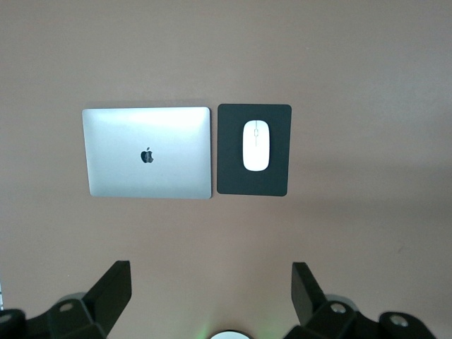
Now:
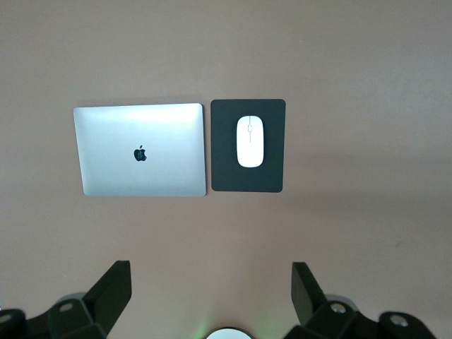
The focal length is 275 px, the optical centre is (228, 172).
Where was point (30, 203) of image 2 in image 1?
[35, 202]
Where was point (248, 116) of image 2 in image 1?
[254, 121]
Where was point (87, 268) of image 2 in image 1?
[91, 269]
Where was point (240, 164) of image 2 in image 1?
[246, 167]
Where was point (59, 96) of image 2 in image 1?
[68, 97]
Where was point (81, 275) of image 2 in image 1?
[85, 275]
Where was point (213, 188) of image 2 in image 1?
[218, 191]
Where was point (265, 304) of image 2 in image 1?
[267, 307]
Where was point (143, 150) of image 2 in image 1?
[149, 152]
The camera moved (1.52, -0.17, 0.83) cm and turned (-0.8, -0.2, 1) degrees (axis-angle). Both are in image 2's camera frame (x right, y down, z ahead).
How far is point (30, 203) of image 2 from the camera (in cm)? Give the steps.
In image 1: (35, 202)
Lens distortion: small
With the camera's turn undone = (35, 202) rotated by (0.8, 0.2, -1) degrees = (37, 201)
Parallax in x = 37 - 30 = 7 px, too small to triangulate
Depth by eye: about 69.2 cm
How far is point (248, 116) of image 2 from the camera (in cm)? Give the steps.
In image 1: (254, 121)
Lens distortion: small
With the camera's turn undone = (254, 121) rotated by (0.8, 0.2, -1) degrees = (254, 117)
Parallax in x = 254 - 248 = 6 px, too small to triangulate
Depth by eye: about 59.2 cm
